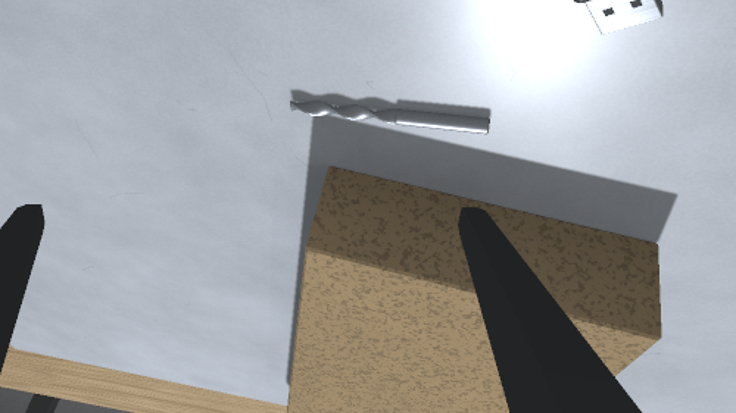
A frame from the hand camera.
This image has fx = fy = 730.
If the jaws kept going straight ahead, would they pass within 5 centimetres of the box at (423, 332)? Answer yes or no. No.
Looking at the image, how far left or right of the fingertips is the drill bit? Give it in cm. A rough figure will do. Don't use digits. Right four centimetres.
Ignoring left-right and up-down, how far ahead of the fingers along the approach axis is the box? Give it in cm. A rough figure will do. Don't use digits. Six centimetres.
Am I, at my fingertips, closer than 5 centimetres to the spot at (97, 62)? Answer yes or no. No.
